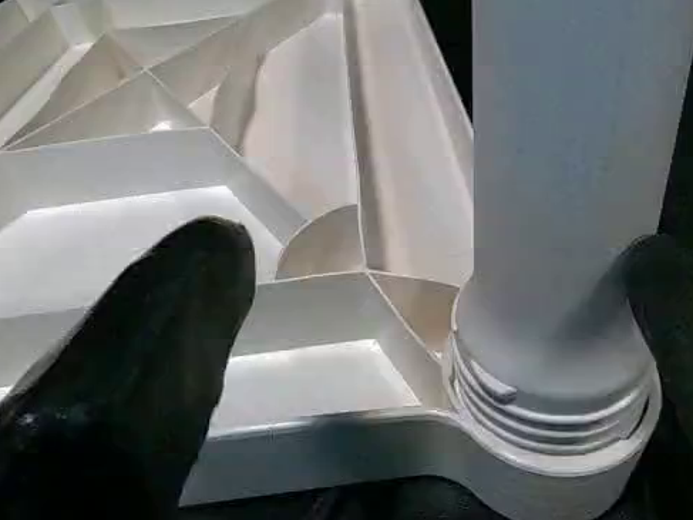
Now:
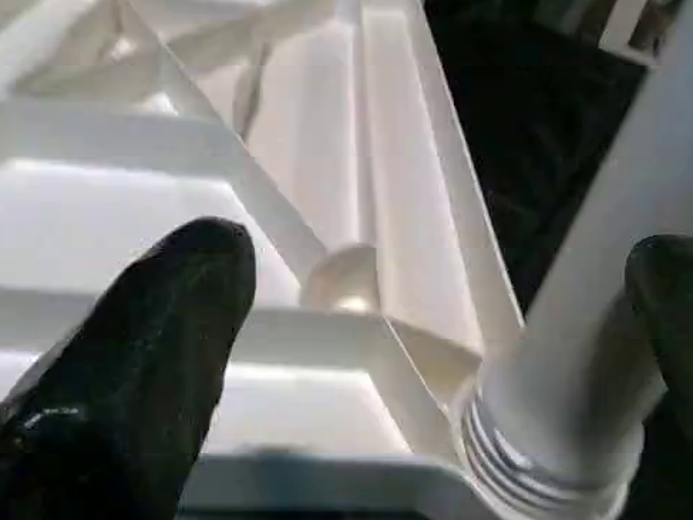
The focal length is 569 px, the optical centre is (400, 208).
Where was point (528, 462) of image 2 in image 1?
[512, 388]
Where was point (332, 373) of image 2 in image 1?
[336, 346]
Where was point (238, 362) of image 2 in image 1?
[240, 352]
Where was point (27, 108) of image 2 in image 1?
[23, 157]
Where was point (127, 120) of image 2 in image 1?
[113, 146]
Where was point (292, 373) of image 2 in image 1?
[296, 354]
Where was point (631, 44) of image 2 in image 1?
out of view
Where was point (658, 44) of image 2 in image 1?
out of view
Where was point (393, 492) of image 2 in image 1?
[398, 453]
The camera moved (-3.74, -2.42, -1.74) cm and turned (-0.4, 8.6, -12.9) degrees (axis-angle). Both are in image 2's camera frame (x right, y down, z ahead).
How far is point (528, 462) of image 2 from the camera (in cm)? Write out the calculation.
Same point in image 1: (512, 388)
Lens distortion: small
With the camera's turn undone = (512, 388) rotated by (0.4, -8.6, 12.9) degrees = (384, 392)
Disparity in x = 384 − 528 = -144 px
Pixels from centre = 384 − 400 = -16 px
Depth = (focal length × move right − pixels from centre × move ahead) ÷ disparity = (569 × (-3.74) − (-16) × (-1.74)) ÷ (-144) = (-2128.06 − 27.84) ÷ (-144) = -2155.9 ÷ (-144) = 15.0 cm
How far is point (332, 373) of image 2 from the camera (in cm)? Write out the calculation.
Same point in image 1: (336, 346)
Lens distortion: small
With the camera's turn undone = (336, 346) rotated by (0.4, -8.6, 12.9) degrees = (218, 318)
Disparity in x = 218 − 332 = -114 px
Pixels from centre = 218 − 400 = -182 px
Depth = (focal length × move right − pixels from centre × move ahead) ÷ disparity = (569 × (-3.74) − (-182) × (-1.74)) ÷ (-114) = (-2128.06 − 316.68) ÷ (-114) = -2444.74 ÷ (-114) = 21.4 cm
